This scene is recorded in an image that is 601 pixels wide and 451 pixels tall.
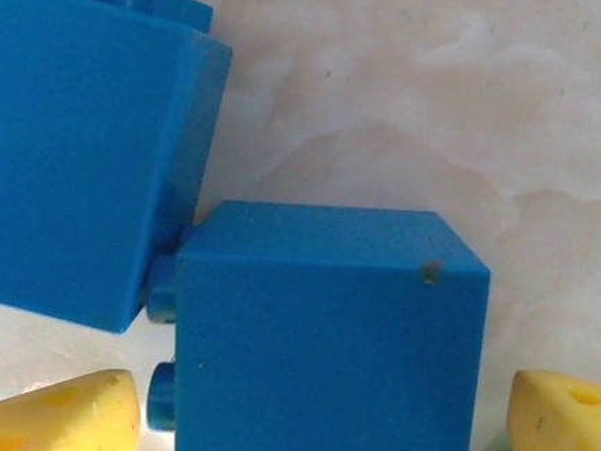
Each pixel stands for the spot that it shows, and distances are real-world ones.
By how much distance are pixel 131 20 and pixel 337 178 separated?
4.6 cm

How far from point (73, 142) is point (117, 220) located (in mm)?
10

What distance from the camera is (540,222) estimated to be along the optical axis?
0.096 m

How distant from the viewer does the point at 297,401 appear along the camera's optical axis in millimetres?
70

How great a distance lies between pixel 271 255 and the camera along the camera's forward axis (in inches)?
2.66

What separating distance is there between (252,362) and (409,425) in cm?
2.2

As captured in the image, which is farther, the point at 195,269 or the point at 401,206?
the point at 401,206

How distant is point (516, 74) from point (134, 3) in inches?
2.45

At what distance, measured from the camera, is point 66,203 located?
6.5 centimetres

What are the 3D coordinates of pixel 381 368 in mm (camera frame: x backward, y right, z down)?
(-68, 10, 18)

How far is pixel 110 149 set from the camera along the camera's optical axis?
0.209 feet

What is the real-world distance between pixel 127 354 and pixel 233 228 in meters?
0.042

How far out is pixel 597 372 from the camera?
0.103 meters

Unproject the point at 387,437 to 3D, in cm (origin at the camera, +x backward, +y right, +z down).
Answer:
(-7.1, 1.1, 2.7)

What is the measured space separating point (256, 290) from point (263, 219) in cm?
2.0

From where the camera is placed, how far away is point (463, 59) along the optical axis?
0.090m

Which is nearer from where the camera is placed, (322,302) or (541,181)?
(322,302)

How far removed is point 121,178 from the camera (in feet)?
0.212

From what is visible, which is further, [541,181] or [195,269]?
[541,181]

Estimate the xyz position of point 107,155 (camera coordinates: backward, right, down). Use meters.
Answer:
(-0.064, -0.022, -0.008)

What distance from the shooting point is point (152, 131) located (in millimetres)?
63
